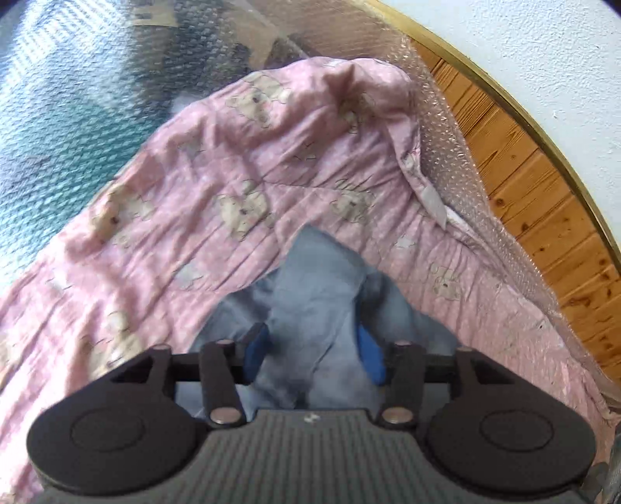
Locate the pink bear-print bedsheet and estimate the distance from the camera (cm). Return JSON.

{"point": [163, 217], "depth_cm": 23.4}

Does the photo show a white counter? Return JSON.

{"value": false}

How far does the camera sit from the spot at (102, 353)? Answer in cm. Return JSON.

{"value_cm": 16.4}

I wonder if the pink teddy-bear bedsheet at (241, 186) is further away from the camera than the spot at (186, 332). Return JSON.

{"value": true}

